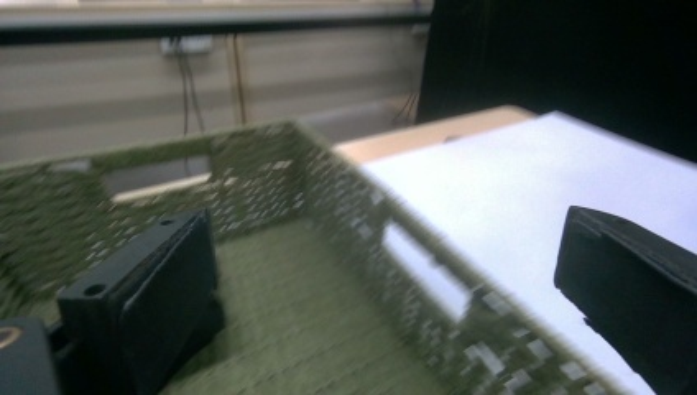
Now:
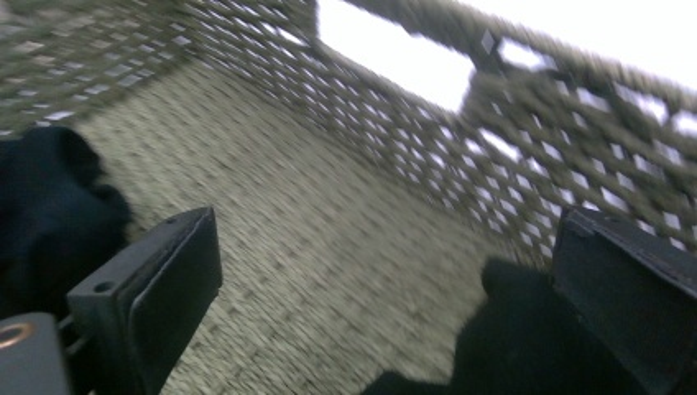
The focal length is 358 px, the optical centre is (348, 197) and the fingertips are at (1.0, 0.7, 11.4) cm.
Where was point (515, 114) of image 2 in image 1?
[494, 344]
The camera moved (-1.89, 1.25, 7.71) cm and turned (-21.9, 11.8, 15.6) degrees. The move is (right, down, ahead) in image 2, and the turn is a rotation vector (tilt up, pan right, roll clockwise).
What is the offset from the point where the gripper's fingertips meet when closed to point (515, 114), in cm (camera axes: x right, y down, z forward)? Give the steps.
In image 1: (494, 344)
Lens distortion: small
Corrected for the turn = (494, 344) rotated by (21.9, -11.8, -15.6) degrees = (420, 167)
Disparity in x = 420 - 515 = -95 px
Pixels from centre = 420 - 348 = 72 px
Depth = (focal length * move right - pixels from centre * move ahead) / disparity = (358 * (-1.89) - 72 * 7.71) / (-95) = (-676.62 - 555.12) / (-95) = -1231.74 / (-95) = 13.0 cm
Right of the camera = (x - centre x) * depth / focal length = (515 - 348) * 13.0 / 358 = 6.1 cm
Down from the camera = (y - centre y) * depth / focal length = (114 - 197) * 13.0 / 358 = -3.0 cm
From the fingertips = (right, down, depth) - fingertips = (6.1, -3.0, 13.0) - (1.0, 0.7, 11.4) = (5.1, -3.7, 1.6) cm
Between the fingers? no
